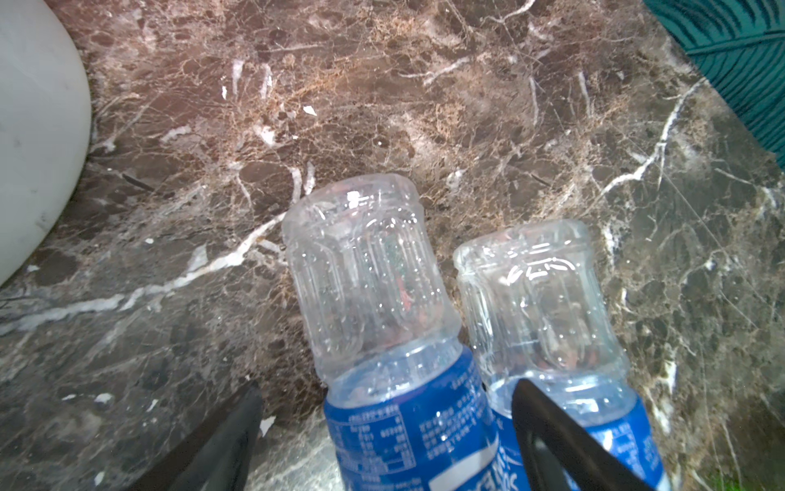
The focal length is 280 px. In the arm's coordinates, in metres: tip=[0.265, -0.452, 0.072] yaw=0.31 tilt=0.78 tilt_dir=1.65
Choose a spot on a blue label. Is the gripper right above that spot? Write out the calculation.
Blue label: at (418, 442)
Going straight down, the gripper lands at: (382, 396)
Gap right in the picture ≈ 0.010 m
Gap up in the picture ≈ -0.012 m
Picture right, in the arm's axes = (cos(yaw), sin(yaw)) = (cos(0.31), sin(0.31)) = (0.952, 0.305)
Picture up, in the arm's axes = (-sin(yaw), cos(yaw)) = (-0.305, 0.952)
Move = gap right · picture right + gap up · picture up = 0.010 · (0.952, 0.305) + (-0.012) · (-0.305, 0.952) = (0.013, -0.008) m
New position = tip + move = (0.265, -0.452) + (0.013, -0.008) = (0.278, -0.460) m
Distance to move = √(0.013² + (-0.008)²) = 0.015 m
Lined up (within 0.02 m)? 0.015 < 0.02, so yes
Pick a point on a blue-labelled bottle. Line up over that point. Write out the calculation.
Blue-labelled bottle: at (541, 333)
Going straight down, the gripper lands at: (382, 396)
Gap right in the picture ≈ 0.067 m
Gap up in the picture ≈ 0.018 m
Picture right, in the arm's axes = (cos(yaw), sin(yaw)) = (cos(0.31), sin(0.31)) = (0.952, 0.305)
Picture up, in the arm's axes = (-sin(yaw), cos(yaw)) = (-0.305, 0.952)
Move = gap right · picture right + gap up · picture up = 0.067 · (0.952, 0.305) + 0.018 · (-0.305, 0.952) = (0.058, 0.038) m
New position = tip + move = (0.265, -0.452) + (0.058, 0.038) = (0.323, -0.414) m
Distance to move = √(0.058² + 0.038²) = 0.069 m
Lined up before moving (within 0.02 m)? 0.069 ≥ 0.02, so no
